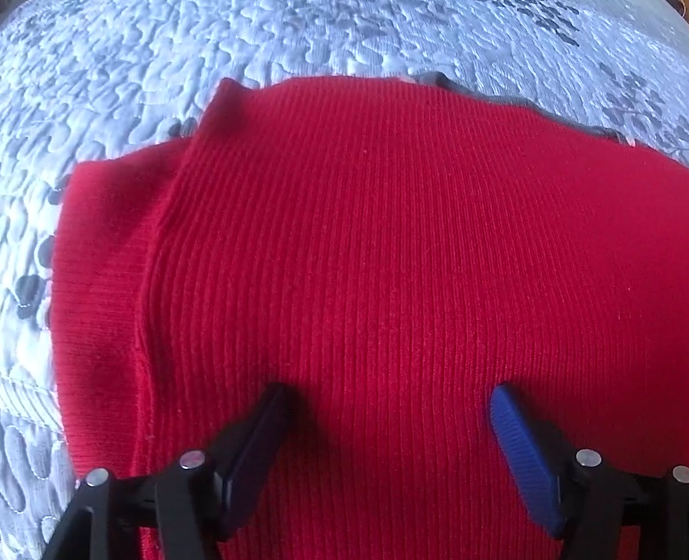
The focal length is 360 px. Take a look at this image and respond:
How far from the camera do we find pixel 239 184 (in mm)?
135

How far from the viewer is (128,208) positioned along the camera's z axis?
13.3cm

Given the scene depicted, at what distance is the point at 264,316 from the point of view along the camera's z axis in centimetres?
11.6

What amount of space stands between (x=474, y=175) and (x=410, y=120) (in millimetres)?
46

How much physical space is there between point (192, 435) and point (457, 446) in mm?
86

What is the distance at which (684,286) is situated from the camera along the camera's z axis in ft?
0.42

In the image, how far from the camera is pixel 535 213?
0.467 feet

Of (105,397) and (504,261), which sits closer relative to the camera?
(105,397)

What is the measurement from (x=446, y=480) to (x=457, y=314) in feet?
0.19

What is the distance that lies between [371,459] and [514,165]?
149 mm

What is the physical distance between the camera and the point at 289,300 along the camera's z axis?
11.9 cm

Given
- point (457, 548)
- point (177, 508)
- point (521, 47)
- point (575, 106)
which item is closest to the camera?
point (177, 508)

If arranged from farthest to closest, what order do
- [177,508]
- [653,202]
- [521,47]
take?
[521,47] → [653,202] → [177,508]

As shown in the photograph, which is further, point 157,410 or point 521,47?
point 521,47

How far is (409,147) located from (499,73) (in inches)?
5.62

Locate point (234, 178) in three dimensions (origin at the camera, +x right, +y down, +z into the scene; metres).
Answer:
(-0.046, -0.041, 0.137)

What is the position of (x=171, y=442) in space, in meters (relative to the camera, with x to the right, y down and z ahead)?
(-0.058, 0.052, 0.098)

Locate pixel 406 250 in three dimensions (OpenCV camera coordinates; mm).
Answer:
(23, -11, 129)

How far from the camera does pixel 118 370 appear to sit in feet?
0.35

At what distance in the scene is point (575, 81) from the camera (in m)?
0.23

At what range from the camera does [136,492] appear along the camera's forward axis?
0.06 meters

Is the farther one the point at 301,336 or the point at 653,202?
the point at 653,202

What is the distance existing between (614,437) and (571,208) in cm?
10.9
